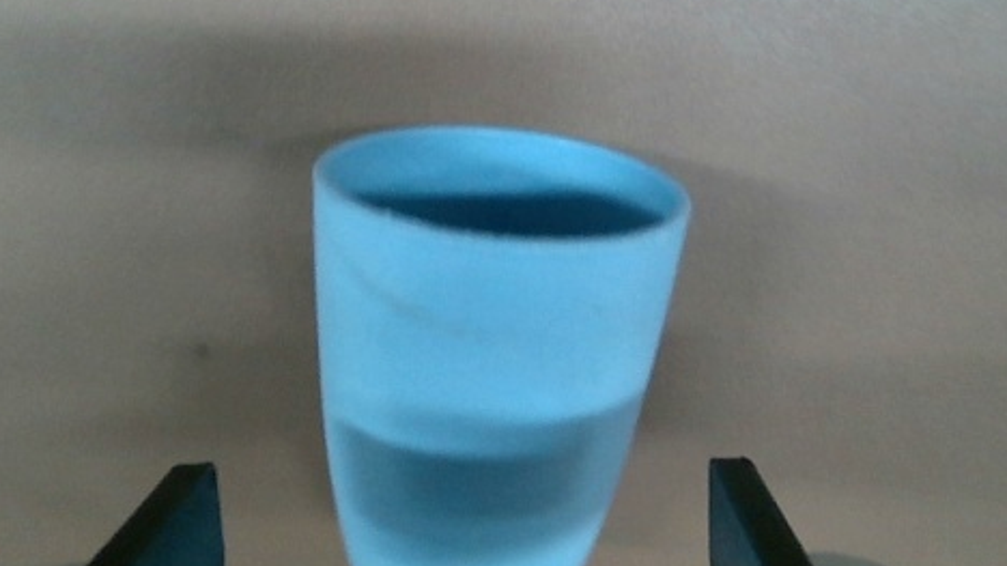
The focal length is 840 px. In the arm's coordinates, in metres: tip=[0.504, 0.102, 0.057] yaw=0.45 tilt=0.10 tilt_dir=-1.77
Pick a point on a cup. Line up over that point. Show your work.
Cup: at (485, 412)
Where the gripper would land: (470, 463)
Error right in the picture ≈ 0.004 m
Error up in the picture ≈ 0.013 m
Picture right, in the arm's axes = (cos(yaw), sin(yaw)) = (cos(0.45), sin(0.45)) = (0.900, 0.435)
Picture up, in the arm's axes = (-sin(yaw), cos(yaw)) = (-0.435, 0.900)
Move = error right × picture right + error up × picture up = 0.004 × (0.900, 0.435) + 0.013 × (-0.435, 0.900) = (-0.002, 0.013) m
Target = tip + move = (0.504, 0.102) + (-0.002, 0.013) = (0.502, 0.115) m
Length of the move = √((-0.002)² + 0.013²) = 0.013 m
Lined up before the move (within 0.02 m)? 0.013 < 0.02, so yes
